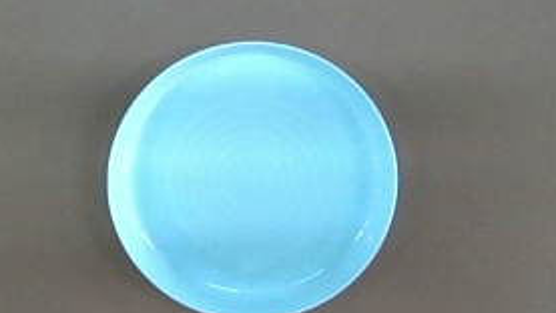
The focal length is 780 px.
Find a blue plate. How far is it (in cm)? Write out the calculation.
Pixel: (251, 183)
Edges: (107, 182), (398, 182)
Apparent size = 398 - 107 = 291 px
Actual size: about 18.6 cm
Depth = focal length * actual size / apparent size = 780 * 18.6 / 291 = 49.9 cm
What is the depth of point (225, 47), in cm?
47.0
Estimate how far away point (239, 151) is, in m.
0.50
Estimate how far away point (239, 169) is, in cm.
50.6
